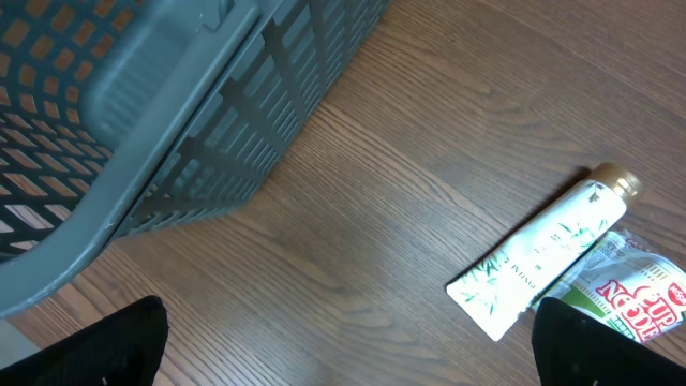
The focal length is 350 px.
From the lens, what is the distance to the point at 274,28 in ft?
0.564

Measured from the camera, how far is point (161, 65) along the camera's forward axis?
407 millimetres

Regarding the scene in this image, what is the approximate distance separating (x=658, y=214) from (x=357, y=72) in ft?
1.220

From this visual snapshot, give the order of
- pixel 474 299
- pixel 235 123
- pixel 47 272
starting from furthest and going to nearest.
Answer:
1. pixel 474 299
2. pixel 235 123
3. pixel 47 272

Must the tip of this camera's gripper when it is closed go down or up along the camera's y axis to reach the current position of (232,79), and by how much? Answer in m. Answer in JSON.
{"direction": "up", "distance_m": 0.089}

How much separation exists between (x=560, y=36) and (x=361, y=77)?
0.238 m

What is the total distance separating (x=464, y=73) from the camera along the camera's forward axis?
1.335 ft

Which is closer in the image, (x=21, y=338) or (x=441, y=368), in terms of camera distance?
(x=441, y=368)

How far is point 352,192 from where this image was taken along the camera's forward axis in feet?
1.315

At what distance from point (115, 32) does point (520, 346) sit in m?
0.570

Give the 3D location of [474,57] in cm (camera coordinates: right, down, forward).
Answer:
(15.3, -16.1, 40.8)

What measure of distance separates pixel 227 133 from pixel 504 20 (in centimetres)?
37.1

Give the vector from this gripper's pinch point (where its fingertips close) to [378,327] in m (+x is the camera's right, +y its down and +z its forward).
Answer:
(0.039, 0.114, 0.289)

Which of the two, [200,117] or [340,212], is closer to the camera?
[200,117]

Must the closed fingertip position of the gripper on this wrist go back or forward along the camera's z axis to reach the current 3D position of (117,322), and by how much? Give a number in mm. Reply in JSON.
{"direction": "back", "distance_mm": 20}

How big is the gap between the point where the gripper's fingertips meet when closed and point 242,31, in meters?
0.118

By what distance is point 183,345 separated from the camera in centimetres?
39.5

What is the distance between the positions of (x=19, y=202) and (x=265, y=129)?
172 mm

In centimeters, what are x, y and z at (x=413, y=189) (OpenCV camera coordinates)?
(7.8, -0.6, 39.7)

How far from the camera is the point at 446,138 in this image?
40.0 centimetres

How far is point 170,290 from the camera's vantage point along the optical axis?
40.2cm

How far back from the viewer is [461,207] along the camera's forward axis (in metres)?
0.392

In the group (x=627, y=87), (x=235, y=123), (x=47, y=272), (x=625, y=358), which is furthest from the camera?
(x=627, y=87)

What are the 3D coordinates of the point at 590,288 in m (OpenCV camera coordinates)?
(0.227, 0.087, 0.318)

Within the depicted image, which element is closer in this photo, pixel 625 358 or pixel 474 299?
pixel 625 358

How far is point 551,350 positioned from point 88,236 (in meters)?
0.161

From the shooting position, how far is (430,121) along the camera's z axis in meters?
0.404
